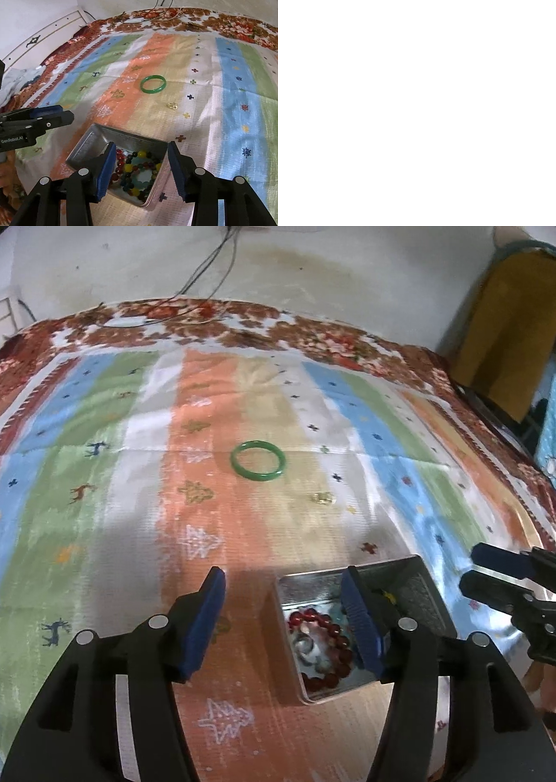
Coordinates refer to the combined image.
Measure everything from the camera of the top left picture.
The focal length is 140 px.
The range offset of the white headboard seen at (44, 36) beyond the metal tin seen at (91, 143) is 21.4 inches.
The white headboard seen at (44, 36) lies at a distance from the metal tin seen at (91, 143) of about 43.1 inches.
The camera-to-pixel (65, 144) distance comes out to 11.2 inches.
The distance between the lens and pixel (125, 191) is 7.9 inches.
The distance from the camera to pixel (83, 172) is 2.9 inches.
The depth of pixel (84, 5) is 38.6 inches.
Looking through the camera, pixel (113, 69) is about 18.7 inches away.
